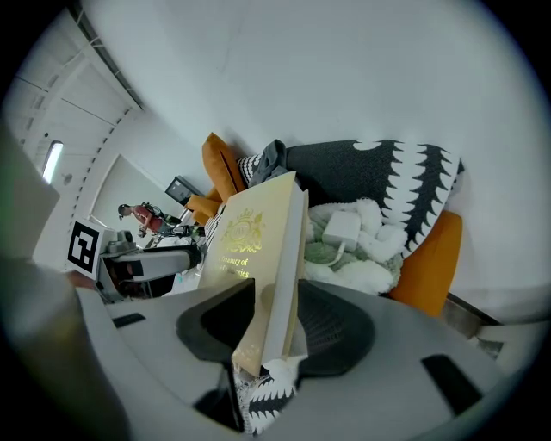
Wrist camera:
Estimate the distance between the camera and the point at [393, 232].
5.5 inches
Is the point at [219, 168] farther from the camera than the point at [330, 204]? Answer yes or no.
yes
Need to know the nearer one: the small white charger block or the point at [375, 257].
the point at [375, 257]
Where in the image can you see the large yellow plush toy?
not in the image
